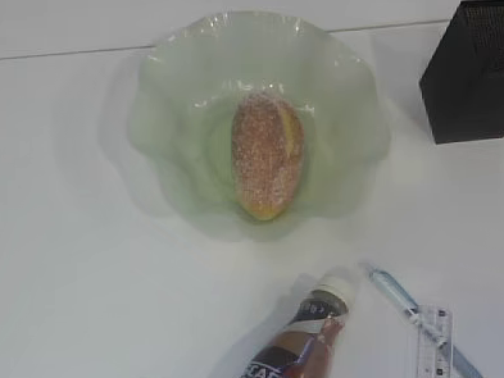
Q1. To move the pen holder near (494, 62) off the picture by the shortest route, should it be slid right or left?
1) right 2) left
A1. 1) right

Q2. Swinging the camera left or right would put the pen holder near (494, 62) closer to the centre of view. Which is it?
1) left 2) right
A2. 2) right

